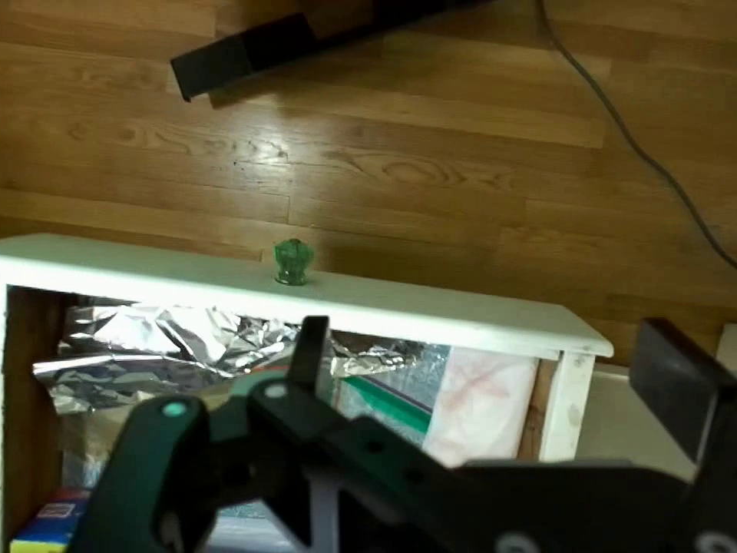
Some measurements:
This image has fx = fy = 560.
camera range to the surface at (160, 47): 1.110 metres
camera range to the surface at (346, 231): 1.160 metres
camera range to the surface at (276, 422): 0.105 metres
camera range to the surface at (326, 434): 0.094 metres
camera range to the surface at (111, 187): 1.163 metres
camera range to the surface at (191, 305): 0.393 metres
